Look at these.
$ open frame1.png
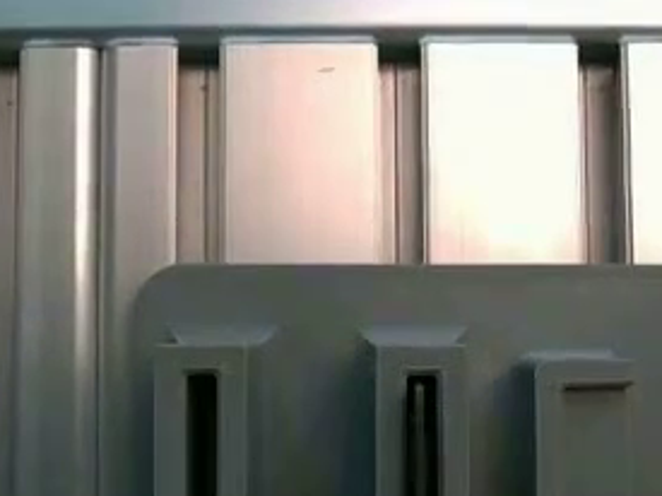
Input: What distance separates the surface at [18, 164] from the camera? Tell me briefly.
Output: The surface at [18, 164] sits about 0.19 metres away.
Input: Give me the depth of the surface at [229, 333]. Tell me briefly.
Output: That's 0.18 metres.
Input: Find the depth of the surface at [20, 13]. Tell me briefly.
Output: Close to 0.19 metres.
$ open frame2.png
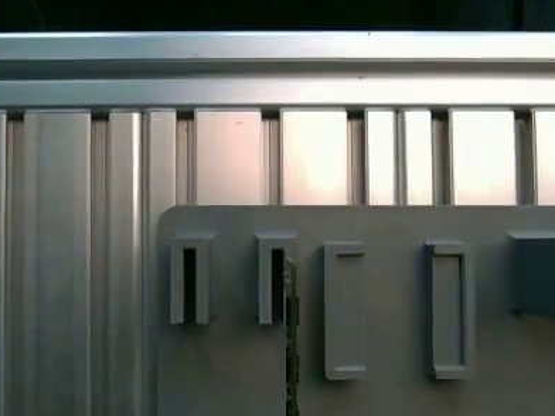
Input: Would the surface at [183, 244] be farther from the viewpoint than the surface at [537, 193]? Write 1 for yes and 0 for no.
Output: 0
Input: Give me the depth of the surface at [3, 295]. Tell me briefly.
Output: The surface at [3, 295] sits about 0.25 metres away.
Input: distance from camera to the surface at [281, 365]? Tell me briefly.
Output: It's 0.25 metres away.
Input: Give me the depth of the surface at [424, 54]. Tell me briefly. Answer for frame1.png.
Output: Maybe 0.19 metres.
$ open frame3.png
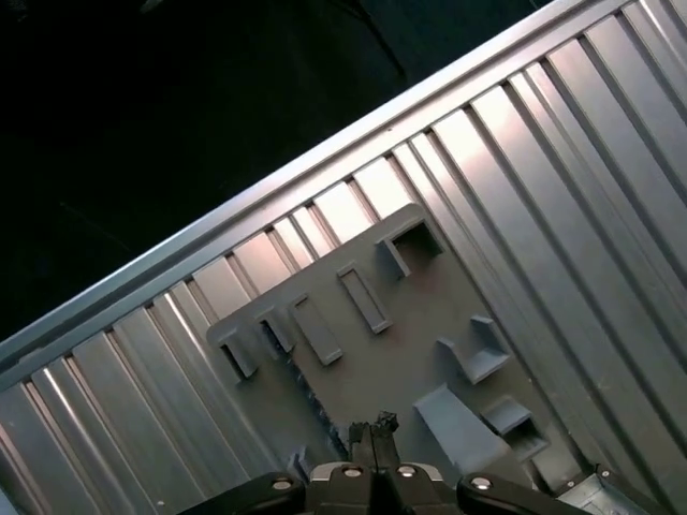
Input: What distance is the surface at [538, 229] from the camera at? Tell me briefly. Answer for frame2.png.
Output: The camera is 0.26 metres from the surface at [538, 229].
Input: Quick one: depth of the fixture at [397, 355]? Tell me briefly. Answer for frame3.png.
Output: 0.35 metres, roughly.
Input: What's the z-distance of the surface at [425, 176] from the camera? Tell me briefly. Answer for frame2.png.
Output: 0.26 metres.
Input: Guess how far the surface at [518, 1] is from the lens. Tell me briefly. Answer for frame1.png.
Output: Around 0.19 metres.
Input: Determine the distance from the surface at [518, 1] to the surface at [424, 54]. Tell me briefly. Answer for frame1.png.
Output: That's roughly 0.02 metres.
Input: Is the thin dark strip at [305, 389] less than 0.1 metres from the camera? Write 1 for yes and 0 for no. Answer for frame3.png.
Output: 0
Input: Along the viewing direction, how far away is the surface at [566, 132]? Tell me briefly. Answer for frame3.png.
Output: 0.36 metres.
